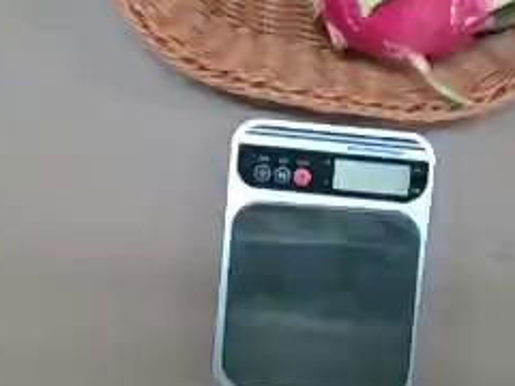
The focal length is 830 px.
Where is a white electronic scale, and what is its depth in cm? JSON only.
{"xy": [327, 202], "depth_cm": 60.6}
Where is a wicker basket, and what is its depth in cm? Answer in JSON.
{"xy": [232, 26], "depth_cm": 60.6}
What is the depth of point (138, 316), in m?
0.641
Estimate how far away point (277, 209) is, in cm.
60.6
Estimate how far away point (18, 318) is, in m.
0.645
